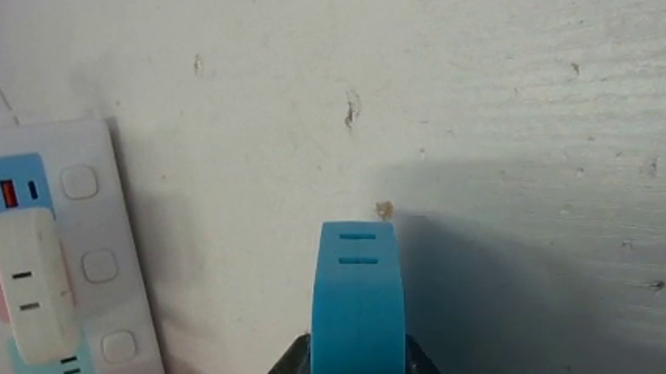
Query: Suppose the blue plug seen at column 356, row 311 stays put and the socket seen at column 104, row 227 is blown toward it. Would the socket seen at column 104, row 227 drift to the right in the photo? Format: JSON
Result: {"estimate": "yes"}
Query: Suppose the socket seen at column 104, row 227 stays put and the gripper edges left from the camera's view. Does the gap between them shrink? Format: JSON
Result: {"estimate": "yes"}
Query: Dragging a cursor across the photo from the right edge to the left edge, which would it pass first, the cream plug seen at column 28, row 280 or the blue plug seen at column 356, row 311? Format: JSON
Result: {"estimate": "the blue plug"}
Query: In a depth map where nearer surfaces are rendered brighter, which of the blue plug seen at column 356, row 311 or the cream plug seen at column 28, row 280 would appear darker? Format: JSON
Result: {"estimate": "the cream plug"}
